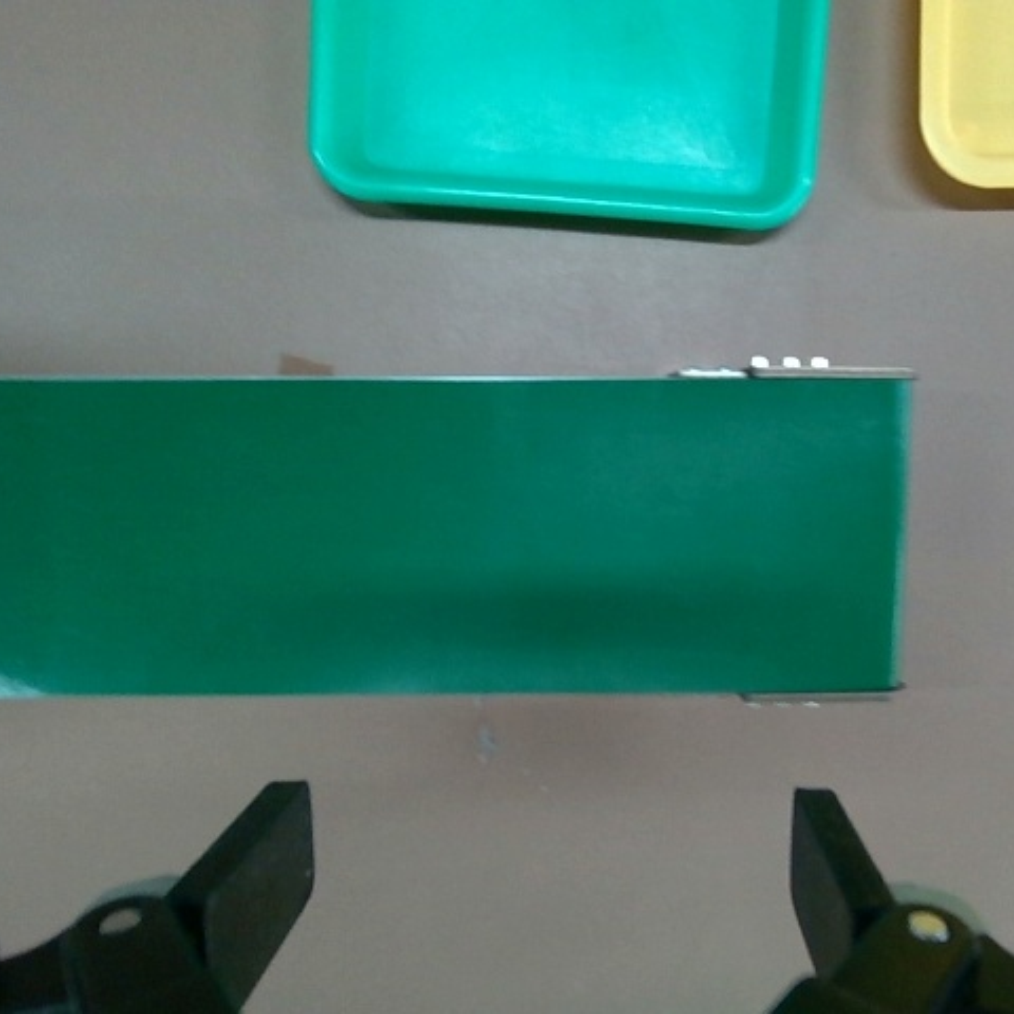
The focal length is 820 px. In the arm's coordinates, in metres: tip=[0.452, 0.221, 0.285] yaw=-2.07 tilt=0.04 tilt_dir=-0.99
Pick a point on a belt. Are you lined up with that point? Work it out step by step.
Belt: pixel (419, 531)
Going straight down, the gripper lands at: (578, 598)
Gap right in the image ≈ -0.073 m
Gap up in the image ≈ 0.034 m
Image right, in the arm's axes = (cos(yaw), sin(yaw)) = (cos(-2.07), sin(-2.07)) = (-0.479, -0.878)
Image up, in the arm's axes = (-sin(yaw), cos(yaw)) = (0.878, -0.479)
Move = gap right · image right + gap up · image up = -0.073 · (-0.479, -0.878) + 0.034 · (0.878, -0.479) = (0.065, 0.048) m
Target = tip + move = (0.452, 0.221) + (0.065, 0.048) = (0.517, 0.269) m
Length of the move = √(0.065² + 0.048²) = 0.081 m
Lined up (within 0.02 m)? 0.081 ≥ 0.02, so no
